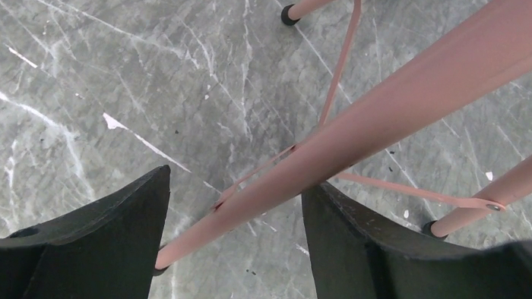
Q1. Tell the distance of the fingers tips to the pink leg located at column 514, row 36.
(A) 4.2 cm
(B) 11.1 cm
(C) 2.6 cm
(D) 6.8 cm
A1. B

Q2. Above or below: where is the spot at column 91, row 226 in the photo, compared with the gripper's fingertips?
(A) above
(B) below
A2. B

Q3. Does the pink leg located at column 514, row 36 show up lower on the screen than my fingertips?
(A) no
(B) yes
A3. A

